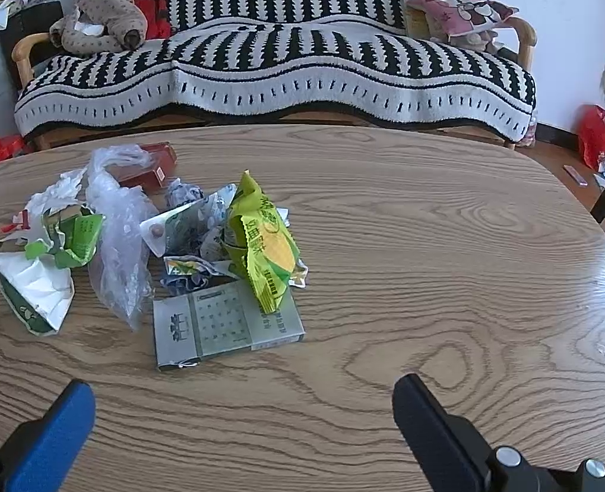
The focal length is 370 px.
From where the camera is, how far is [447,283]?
0.967ft

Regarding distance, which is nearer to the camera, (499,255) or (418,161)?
(499,255)

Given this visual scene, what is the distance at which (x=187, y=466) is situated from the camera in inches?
6.97

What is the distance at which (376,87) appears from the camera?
88.9cm

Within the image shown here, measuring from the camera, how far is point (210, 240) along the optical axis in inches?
10.73

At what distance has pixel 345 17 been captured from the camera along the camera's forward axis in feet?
3.899

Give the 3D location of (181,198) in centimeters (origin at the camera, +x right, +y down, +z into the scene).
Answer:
(-10.9, -4.5, 31.8)

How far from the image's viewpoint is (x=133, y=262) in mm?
238

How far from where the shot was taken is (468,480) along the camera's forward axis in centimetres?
6.2

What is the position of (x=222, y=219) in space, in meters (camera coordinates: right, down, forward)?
(-0.066, -0.023, 0.300)

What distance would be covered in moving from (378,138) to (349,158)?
8.3cm

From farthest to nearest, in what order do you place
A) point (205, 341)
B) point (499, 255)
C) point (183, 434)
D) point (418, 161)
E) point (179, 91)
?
point (179, 91) > point (418, 161) > point (499, 255) > point (205, 341) > point (183, 434)

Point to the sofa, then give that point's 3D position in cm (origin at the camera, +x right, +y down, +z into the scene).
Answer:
[272,51], at (-6.2, -52.0, 87.6)

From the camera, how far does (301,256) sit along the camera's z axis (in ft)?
1.026

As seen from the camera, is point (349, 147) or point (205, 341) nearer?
point (205, 341)

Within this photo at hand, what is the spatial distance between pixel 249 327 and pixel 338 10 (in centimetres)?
135.3

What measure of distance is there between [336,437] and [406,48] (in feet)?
3.270

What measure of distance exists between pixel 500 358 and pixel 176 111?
96.0cm
